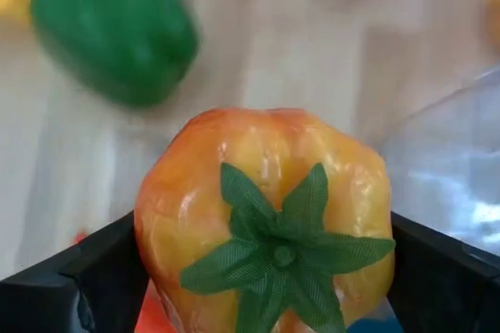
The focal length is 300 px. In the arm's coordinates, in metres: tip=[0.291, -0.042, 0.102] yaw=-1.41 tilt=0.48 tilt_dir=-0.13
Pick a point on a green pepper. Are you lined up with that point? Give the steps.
Green pepper: at (122, 42)
Spot straight below the gripper: (261, 222)
Offset right in the image ≈ -0.060 m
Offset up in the image ≈ 0.086 m
Image right, in the arm's axes = (cos(yaw), sin(yaw)) = (cos(-1.41), sin(-1.41)) = (0.160, -0.987)
Image up, in the arm's axes = (-sin(yaw), cos(yaw)) = (0.987, 0.160)
Move = offset right × image right + offset up × image up = -0.060 × (0.160, -0.987) + 0.086 × (0.987, 0.160) = (0.075, 0.073) m
Target = tip + move = (0.291, -0.042) + (0.075, 0.073) = (0.366, 0.031) m
Distance to move = √(0.075² + 0.073²) = 0.105 m
Lined up (within 0.02 m)? 0.105 ≥ 0.02, so no
